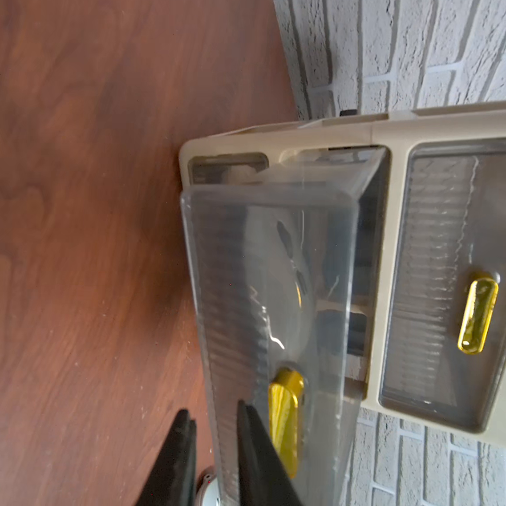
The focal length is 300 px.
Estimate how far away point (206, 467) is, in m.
0.334
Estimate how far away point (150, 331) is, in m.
0.232
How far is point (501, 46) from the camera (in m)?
0.426
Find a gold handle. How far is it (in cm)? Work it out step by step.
Position in the image: (482, 288)
Edges: (469, 354), (486, 277)
Size in the image = √((486 − 469)² + (354 − 277)²) = 79 px
True size ≈ 4.9 cm
Distance = focal length × true size ÷ size in the image = 300 × 4.9 ÷ 79 = 18.6 cm
